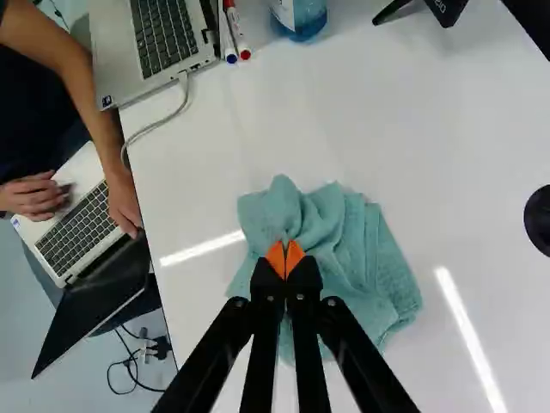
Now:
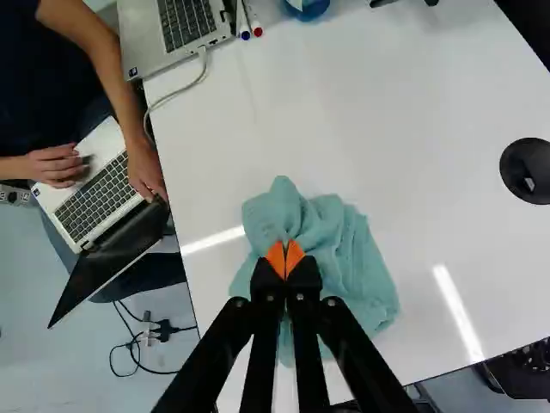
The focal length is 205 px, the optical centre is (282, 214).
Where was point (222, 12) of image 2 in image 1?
[204, 31]
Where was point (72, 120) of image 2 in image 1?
[50, 146]
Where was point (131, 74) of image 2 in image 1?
[105, 103]
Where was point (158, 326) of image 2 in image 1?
[155, 343]
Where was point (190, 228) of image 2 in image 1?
[173, 284]
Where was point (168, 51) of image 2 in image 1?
[145, 76]
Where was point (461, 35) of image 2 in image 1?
[480, 59]
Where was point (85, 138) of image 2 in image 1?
[63, 165]
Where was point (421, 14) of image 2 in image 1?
[433, 34]
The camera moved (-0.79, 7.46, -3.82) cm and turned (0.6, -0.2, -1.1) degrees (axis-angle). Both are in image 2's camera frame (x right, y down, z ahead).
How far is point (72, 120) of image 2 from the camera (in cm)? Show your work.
In image 1: (50, 146)
Lens distortion: too large to triangulate
Depth by eye: about 52.8 cm
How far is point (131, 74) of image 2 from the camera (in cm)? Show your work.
In image 1: (105, 103)
Lens distortion: small
Corrected for the turn = (105, 103) rotated by (-0.6, 0.2, 1.1) degrees = (109, 103)
Parallax in y = 103 - 74 = 29 px
Pixels from centre = 103 - 214 = -111 px
Depth = (focal length * move down - pixels from centre * move ahead) / parallax = (205 * 7.46 - (-111) * (-3.82)) / 29 = (1529.3 - 424.02) / 29 = 1105.28 / 29 = 38.1 cm
